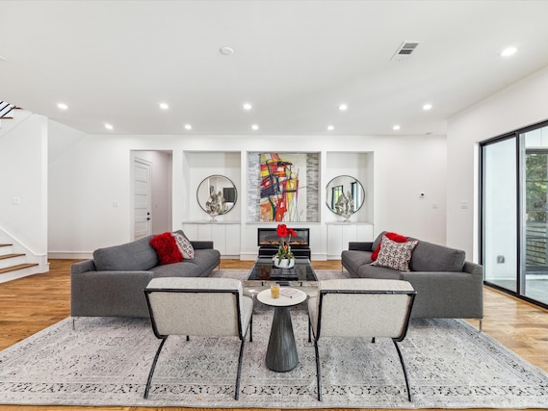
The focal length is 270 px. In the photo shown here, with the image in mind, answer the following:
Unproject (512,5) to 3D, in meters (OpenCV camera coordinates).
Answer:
(1.83, -1.53, 1.96)

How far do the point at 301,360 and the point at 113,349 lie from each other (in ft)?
5.16

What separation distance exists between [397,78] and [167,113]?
3.57 m

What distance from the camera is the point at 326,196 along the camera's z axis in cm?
603

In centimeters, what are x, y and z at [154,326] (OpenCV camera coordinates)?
(-78, 80, 179)

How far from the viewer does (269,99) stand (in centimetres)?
388

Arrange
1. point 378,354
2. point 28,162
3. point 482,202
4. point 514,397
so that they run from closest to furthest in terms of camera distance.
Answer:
point 514,397 < point 378,354 < point 482,202 < point 28,162

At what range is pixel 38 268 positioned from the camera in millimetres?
4885

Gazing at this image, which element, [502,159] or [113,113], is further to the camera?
[113,113]

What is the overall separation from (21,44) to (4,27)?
28 centimetres

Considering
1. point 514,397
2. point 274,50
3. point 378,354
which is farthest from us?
point 274,50

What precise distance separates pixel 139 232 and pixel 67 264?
1.46 meters

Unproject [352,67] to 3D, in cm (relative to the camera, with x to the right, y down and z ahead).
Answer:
(88, -153, 293)

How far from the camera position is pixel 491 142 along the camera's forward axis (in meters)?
3.94

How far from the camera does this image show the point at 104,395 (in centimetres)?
175

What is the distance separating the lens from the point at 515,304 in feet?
10.5

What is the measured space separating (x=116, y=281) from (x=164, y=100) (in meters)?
2.69

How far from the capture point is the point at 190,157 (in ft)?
20.8

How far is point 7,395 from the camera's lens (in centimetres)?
177

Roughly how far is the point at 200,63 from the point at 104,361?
2.90 meters

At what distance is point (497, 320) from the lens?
2.78m

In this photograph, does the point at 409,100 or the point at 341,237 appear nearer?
the point at 409,100

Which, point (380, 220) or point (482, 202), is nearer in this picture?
point (482, 202)
